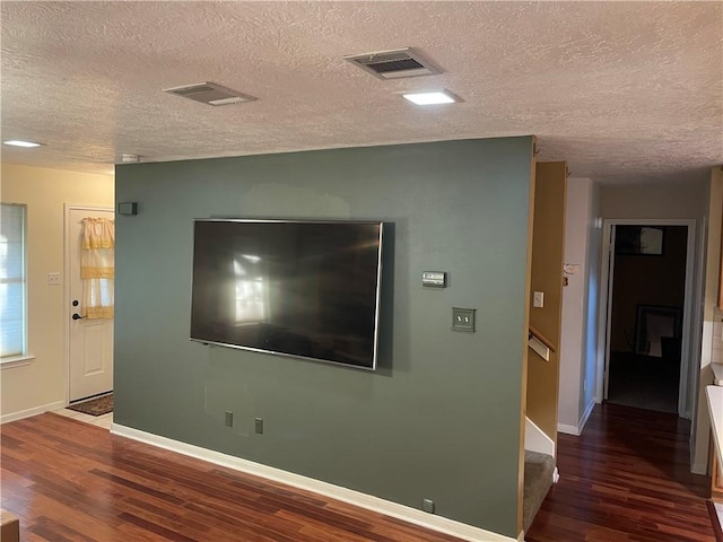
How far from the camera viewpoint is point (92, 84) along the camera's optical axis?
223 cm

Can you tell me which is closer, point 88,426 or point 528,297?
point 528,297

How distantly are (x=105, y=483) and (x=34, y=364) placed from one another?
6.69ft

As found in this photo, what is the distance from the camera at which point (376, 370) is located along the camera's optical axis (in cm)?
358

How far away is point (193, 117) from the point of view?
112 inches

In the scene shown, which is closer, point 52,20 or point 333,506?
point 52,20

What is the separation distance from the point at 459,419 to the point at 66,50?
272cm

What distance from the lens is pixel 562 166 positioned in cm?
402

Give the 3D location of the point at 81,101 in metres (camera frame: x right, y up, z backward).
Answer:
(-1.29, 0.78, -2.53)

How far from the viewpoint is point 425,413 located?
11.2ft

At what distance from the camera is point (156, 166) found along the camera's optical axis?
4.57 m

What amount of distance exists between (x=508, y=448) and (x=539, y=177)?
205cm

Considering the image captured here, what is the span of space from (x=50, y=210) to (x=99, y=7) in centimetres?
458

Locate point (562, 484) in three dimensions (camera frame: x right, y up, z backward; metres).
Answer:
(1.48, -1.58, -4.06)

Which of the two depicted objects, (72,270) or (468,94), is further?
(72,270)

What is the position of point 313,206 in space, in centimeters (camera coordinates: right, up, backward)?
(-33, 45, -381)

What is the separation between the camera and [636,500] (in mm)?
3822

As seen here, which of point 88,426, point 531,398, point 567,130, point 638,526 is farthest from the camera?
point 88,426

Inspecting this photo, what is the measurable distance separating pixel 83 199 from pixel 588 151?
15.9 feet

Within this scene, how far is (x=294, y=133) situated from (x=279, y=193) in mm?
815

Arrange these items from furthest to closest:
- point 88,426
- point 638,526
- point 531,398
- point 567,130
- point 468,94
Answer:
point 88,426 → point 531,398 → point 638,526 → point 567,130 → point 468,94

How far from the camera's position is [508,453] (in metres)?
3.21

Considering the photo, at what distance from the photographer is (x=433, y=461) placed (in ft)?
11.2
